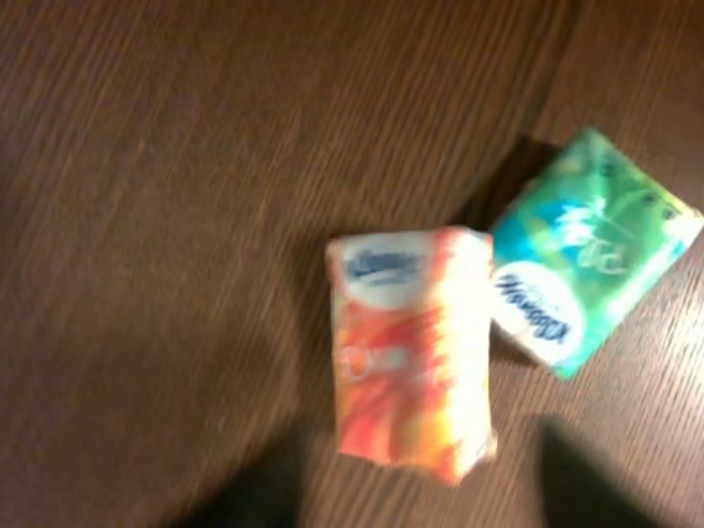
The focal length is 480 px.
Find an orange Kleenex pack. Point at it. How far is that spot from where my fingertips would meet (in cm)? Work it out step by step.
Where the fingertips would meet: pixel (417, 436), depth ≈ 9.5 cm
Orange Kleenex pack: pixel (411, 277), depth ≈ 14.9 cm
Forward = object depth - fingertip depth = 14.9 - 9.5 = 5.4 cm
Right of the fingertips ≈ -0.2 cm
Down from the fingertips ≈ -3.0 cm
Distance = √(forward² + right² + down²) = √(5.4² + (-0.2)² + (-3.0)²) = 6.2 cm
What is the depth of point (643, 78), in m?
0.197
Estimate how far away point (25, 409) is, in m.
0.177
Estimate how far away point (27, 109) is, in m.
0.185
